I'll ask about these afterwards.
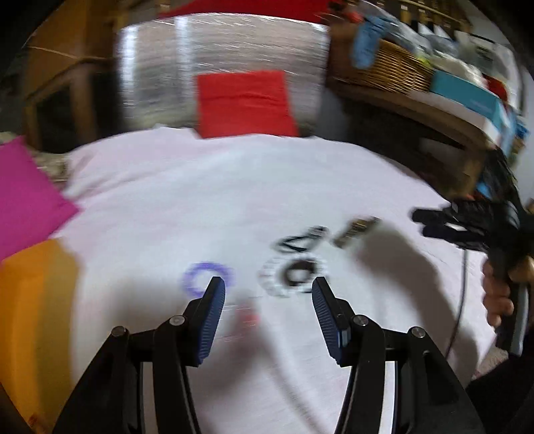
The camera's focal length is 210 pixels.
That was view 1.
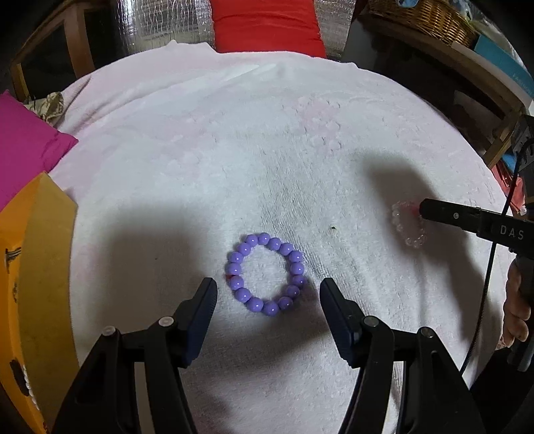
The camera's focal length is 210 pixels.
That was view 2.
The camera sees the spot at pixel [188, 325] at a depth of 7.4 centimeters.
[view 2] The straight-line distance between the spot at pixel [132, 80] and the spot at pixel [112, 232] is 38.7 centimeters.
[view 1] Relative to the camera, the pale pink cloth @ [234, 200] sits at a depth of 34.5 centimeters.
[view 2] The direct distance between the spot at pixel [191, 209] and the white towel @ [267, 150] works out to 9.4 centimeters.
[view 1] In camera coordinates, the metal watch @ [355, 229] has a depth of 30.6 centimeters.
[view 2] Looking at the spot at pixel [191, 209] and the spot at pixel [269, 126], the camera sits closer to the spot at pixel [191, 209].
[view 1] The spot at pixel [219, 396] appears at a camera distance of 13.1 centimeters.
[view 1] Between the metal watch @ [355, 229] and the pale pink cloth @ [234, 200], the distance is 20.7 centimeters.
